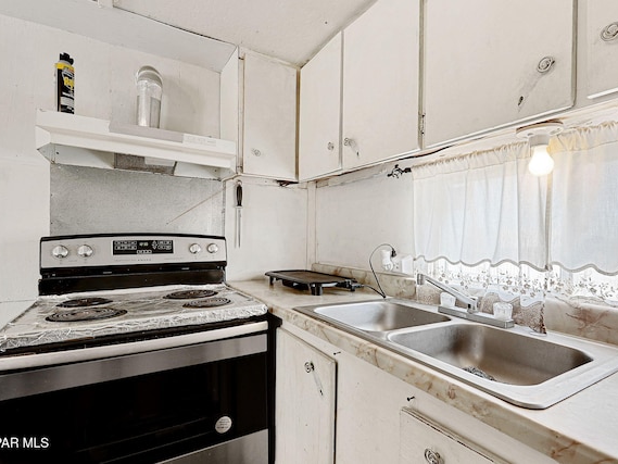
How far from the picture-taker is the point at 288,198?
2171 millimetres

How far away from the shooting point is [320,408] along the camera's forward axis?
1.08 m

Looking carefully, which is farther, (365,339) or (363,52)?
(363,52)

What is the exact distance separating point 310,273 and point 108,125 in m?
1.23

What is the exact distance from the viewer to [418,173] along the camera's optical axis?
1.47 m

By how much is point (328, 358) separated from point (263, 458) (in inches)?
25.5

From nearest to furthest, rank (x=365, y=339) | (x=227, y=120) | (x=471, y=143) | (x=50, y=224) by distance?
(x=365, y=339)
(x=471, y=143)
(x=50, y=224)
(x=227, y=120)

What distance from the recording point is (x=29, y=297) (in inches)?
59.0

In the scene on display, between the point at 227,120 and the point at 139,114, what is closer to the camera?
the point at 139,114

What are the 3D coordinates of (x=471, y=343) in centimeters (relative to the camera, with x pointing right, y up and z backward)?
(57, -39, -111)

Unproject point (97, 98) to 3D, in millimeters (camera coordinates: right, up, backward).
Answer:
(-1075, 680, -1685)

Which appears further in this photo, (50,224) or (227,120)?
(227,120)

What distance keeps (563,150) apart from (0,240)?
2.23 meters

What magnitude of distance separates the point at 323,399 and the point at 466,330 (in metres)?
0.55

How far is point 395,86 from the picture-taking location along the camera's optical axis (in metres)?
1.17

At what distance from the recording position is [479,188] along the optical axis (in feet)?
4.06

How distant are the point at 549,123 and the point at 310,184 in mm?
1533

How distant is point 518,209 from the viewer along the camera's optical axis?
110cm

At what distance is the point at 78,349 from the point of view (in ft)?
3.47

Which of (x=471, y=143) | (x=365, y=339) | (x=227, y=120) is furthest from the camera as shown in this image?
(x=227, y=120)

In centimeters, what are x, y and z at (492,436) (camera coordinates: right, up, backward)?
(34, -38, -59)

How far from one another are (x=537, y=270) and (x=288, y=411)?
1056 mm

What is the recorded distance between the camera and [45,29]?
1.59 meters
